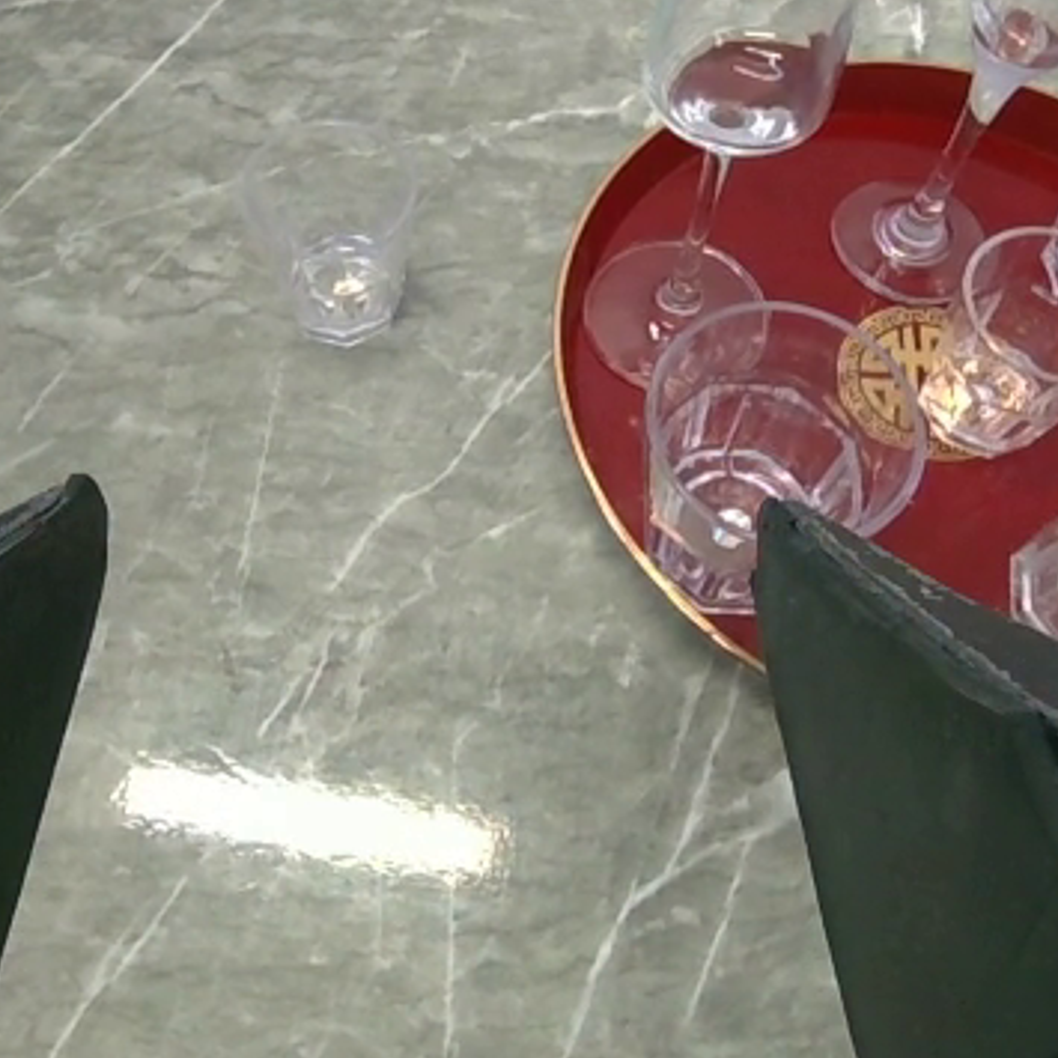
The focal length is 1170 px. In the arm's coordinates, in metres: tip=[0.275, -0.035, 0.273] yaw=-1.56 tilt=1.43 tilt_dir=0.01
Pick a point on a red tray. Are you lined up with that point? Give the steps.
Red tray: at (976, 514)
Where the gripper would land, going straight down: (420, 865)
Offset right in the image ≈ 0.201 m
Offset up in the image ≈ 0.124 m
Image right, in the arm's axes = (cos(yaw), sin(yaw)) = (cos(-1.56), sin(-1.56)) = (0.011, -1.000)
Image up, in the arm's axes = (-sin(yaw), cos(yaw)) = (1.000, 0.011)
Move = offset right * image right + offset up * image up = 0.201 * (0.011, -1.000) + 0.124 * (1.000, 0.011) = (0.126, -0.200) m
New position = tip + move = (0.275, -0.035) + (0.126, -0.200) = (0.401, -0.235) m
Length of the move = sqrt(0.126^2 + (-0.200)^2) = 0.236 m
Lined up (within 0.02 m)? 0.236 >= 0.02, so no
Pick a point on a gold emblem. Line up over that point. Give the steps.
Gold emblem: at (910, 326)
Where the gripper would land, going straight down: (420, 865)
Offset right in the image ≈ 0.191 m
Offset up in the image ≈ 0.207 m
Image right, in the arm's axes = (cos(yaw), sin(yaw)) = (cos(-1.56), sin(-1.56)) = (0.011, -1.000)
Image up, in the arm's axes = (-sin(yaw), cos(yaw)) = (1.000, 0.011)
Move = offset right * image right + offset up * image up = 0.191 * (0.011, -1.000) + 0.207 * (1.000, 0.011) = (0.209, -0.189) m
New position = tip + move = (0.275, -0.035) + (0.209, -0.189) = (0.484, -0.224) m
Length of the move = sqrt(0.209^2 + (-0.189)^2) = 0.282 m
Lined up already (within 0.02 m)? 0.282 >= 0.02, so no
